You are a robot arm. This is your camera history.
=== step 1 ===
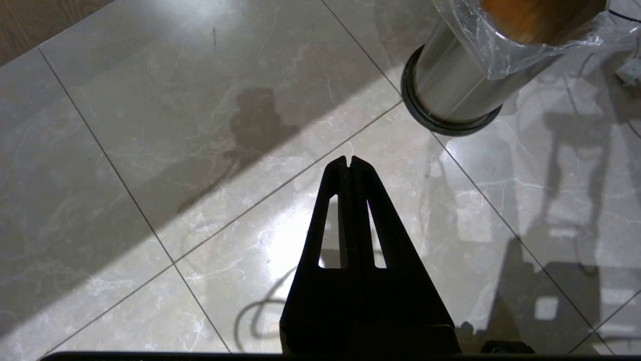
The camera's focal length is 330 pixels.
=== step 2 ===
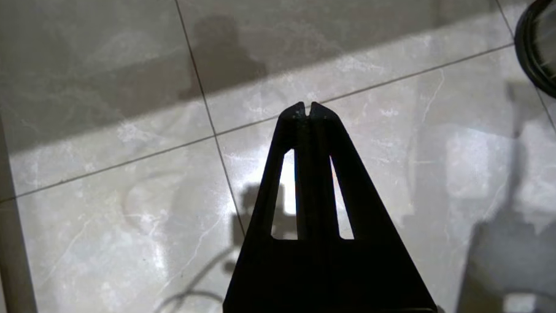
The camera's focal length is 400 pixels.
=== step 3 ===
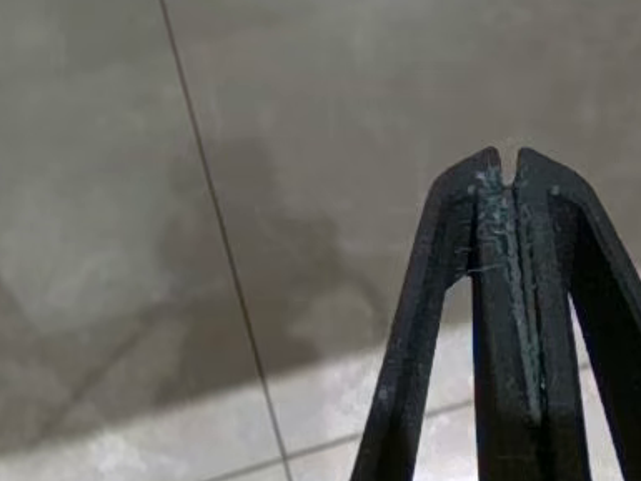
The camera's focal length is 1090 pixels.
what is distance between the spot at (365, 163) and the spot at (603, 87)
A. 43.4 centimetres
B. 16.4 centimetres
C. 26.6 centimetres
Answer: C. 26.6 centimetres
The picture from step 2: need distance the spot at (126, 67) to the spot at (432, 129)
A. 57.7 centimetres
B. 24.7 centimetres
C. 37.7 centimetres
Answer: A. 57.7 centimetres
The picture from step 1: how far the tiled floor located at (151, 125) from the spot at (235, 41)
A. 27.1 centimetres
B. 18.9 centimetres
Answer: A. 27.1 centimetres
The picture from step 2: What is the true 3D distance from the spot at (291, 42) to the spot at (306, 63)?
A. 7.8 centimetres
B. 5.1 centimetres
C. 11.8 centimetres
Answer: B. 5.1 centimetres
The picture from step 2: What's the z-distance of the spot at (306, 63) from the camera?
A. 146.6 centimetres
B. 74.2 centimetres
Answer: B. 74.2 centimetres
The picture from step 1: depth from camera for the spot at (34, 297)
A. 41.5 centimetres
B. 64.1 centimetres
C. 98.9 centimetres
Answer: B. 64.1 centimetres
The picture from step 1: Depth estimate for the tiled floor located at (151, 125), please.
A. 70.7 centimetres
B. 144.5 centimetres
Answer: A. 70.7 centimetres
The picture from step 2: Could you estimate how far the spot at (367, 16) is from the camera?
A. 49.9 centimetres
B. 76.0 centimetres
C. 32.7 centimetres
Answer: B. 76.0 centimetres
